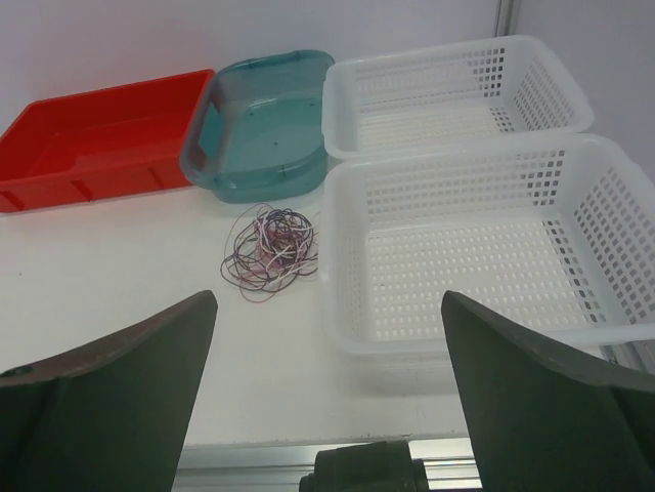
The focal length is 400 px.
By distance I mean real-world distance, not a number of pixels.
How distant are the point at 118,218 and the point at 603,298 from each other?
0.74 m

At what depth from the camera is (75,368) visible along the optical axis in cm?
7.2

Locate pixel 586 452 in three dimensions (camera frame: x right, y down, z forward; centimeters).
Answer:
(4.2, 3.3, 6.4)

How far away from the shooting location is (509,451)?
90 millimetres

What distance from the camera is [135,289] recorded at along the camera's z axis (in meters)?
0.59

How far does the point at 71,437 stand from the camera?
6.5cm

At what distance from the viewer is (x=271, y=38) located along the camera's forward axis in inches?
31.06

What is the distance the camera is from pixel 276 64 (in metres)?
0.81

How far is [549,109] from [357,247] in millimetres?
364

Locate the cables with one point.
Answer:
(271, 249)

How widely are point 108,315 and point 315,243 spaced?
0.31m

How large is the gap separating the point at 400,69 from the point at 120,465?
73.0cm

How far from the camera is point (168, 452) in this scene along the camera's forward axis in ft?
0.34

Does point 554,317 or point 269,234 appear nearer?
point 554,317

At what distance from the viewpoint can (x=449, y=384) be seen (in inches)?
16.84

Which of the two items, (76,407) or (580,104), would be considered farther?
(580,104)

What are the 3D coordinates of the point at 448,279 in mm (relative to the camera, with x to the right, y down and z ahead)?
(153, 37, 503)

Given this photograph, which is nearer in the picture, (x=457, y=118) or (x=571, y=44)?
(x=571, y=44)
